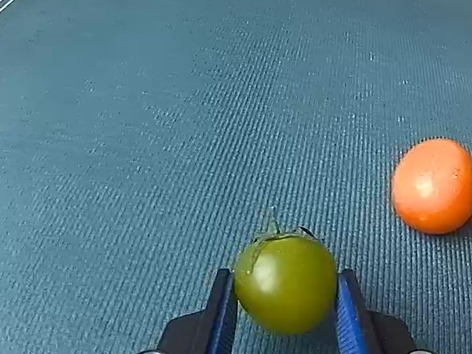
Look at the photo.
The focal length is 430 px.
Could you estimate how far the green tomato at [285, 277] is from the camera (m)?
0.112m.
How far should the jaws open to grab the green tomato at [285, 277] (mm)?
29mm, roughly.
